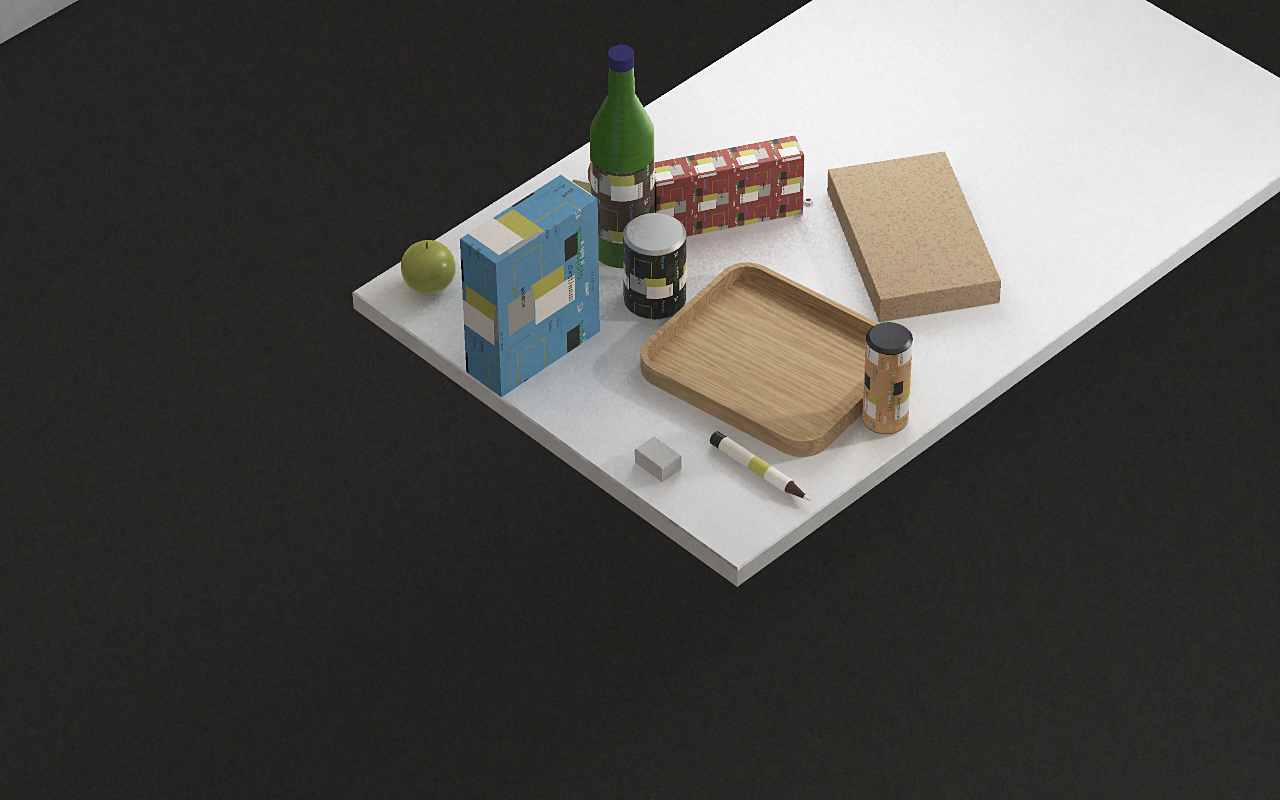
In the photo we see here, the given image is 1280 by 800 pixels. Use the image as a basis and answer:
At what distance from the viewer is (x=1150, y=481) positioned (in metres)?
5.519

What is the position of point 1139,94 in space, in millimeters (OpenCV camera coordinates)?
(627, -384, 5097)

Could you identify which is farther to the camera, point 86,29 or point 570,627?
point 86,29

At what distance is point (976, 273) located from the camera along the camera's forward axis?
480.4cm

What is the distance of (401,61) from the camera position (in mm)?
6176

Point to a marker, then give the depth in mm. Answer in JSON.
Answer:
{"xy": [756, 464], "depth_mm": 4606}

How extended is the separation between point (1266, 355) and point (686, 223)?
3.805ft

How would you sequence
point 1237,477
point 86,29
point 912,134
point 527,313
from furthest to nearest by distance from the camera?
point 86,29
point 1237,477
point 912,134
point 527,313

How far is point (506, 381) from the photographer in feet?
15.418

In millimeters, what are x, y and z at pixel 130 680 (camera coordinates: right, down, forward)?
(-661, 364, 5269)

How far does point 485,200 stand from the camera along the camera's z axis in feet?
19.502

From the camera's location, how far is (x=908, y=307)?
4.791 meters

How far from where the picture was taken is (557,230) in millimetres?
4618

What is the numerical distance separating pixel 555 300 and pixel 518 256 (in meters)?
0.117

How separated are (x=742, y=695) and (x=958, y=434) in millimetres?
568

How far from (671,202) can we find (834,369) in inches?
11.97

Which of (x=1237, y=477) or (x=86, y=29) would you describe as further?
(x=86, y=29)

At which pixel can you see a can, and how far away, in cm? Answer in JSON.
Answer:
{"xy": [654, 266], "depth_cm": 473.9}

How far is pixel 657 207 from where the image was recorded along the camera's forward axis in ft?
15.952
